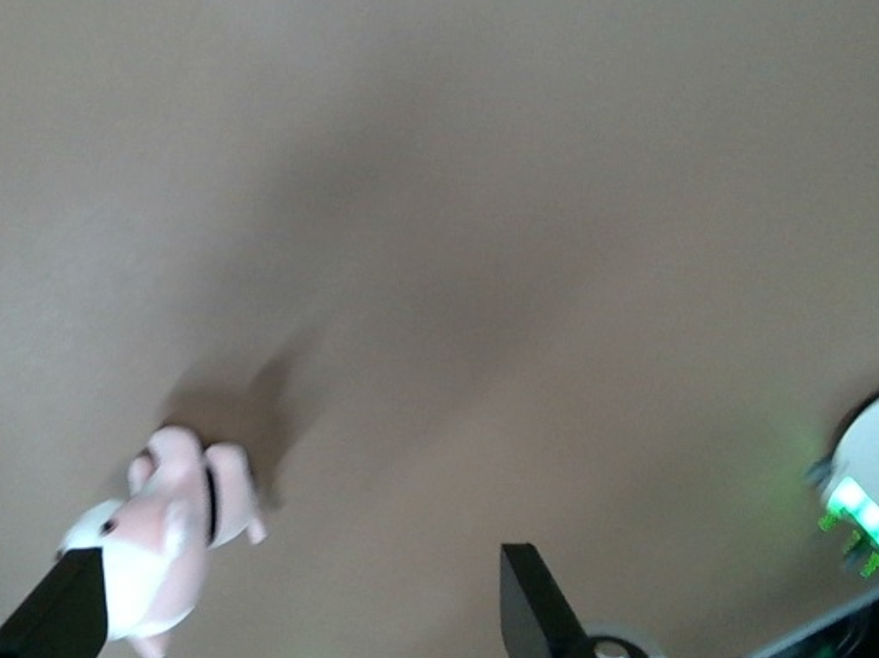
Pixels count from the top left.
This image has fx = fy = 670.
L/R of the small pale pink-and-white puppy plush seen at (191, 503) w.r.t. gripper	Left.
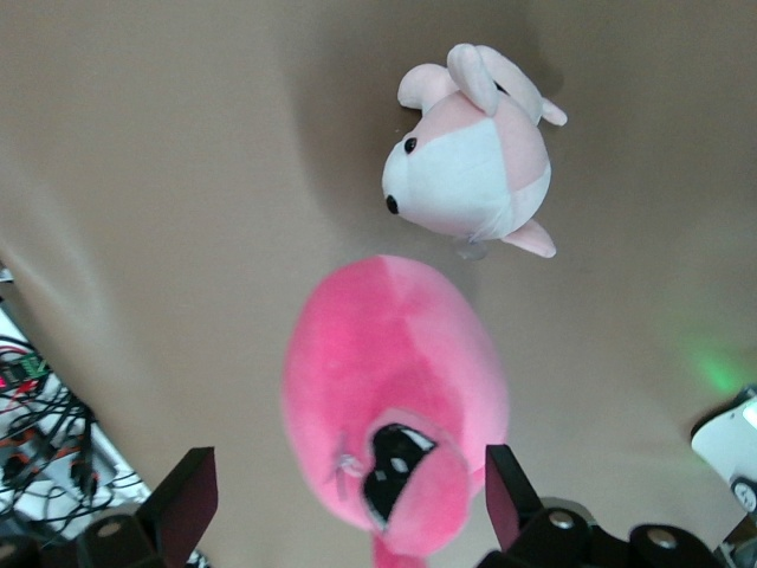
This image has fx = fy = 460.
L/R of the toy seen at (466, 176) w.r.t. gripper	Right.
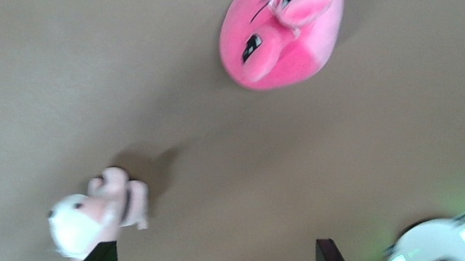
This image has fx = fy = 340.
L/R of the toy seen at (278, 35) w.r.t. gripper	Right.
